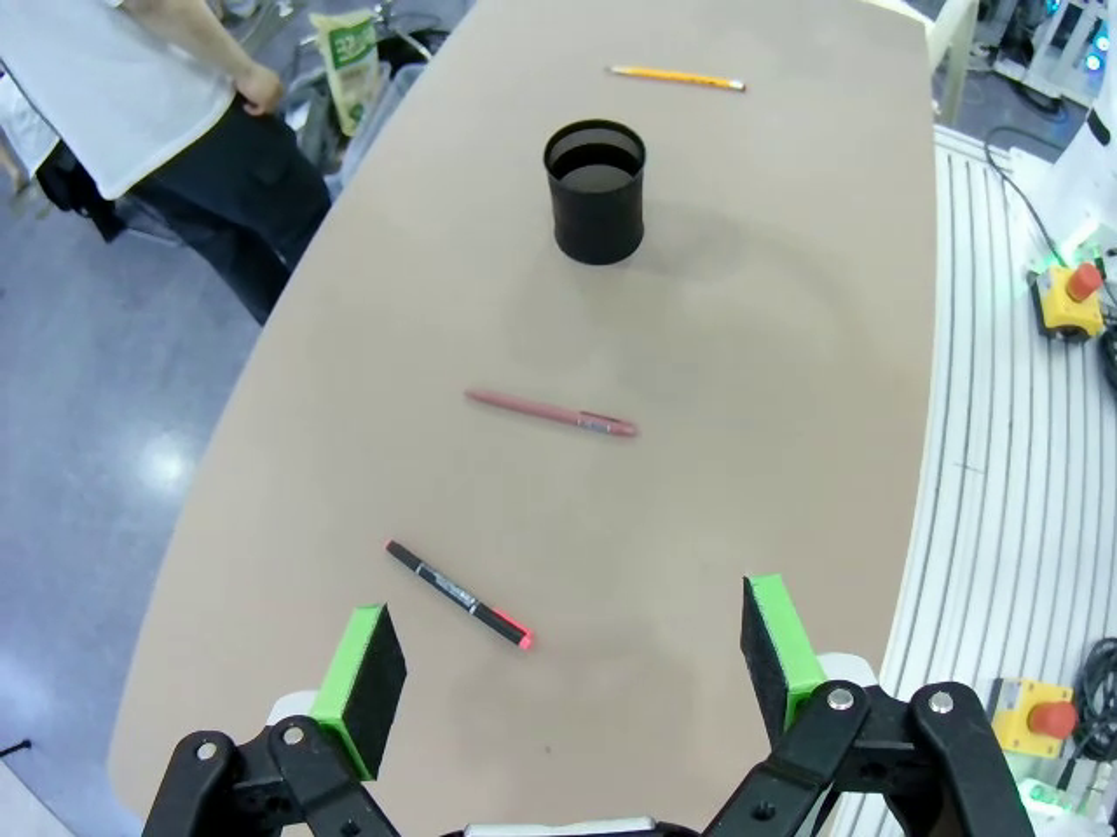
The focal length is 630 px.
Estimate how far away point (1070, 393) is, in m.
0.606
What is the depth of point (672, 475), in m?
0.484
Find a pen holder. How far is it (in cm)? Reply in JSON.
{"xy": [596, 157], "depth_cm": 52.1}
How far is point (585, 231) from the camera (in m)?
0.510
